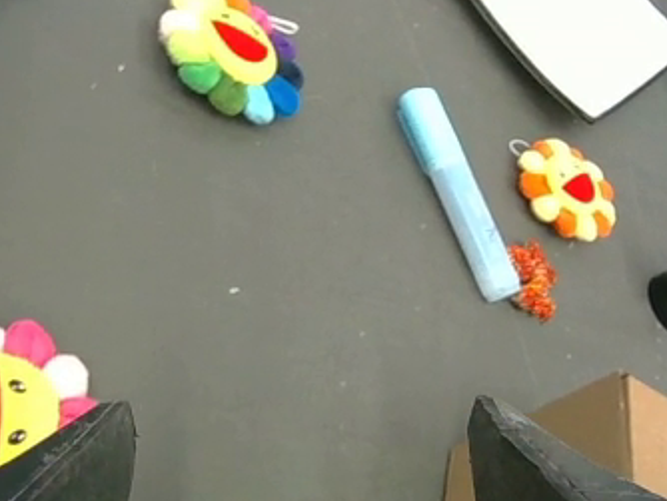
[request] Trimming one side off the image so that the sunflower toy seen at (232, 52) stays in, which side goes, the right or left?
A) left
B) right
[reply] B
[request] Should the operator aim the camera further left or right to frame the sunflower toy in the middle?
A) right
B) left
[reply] B
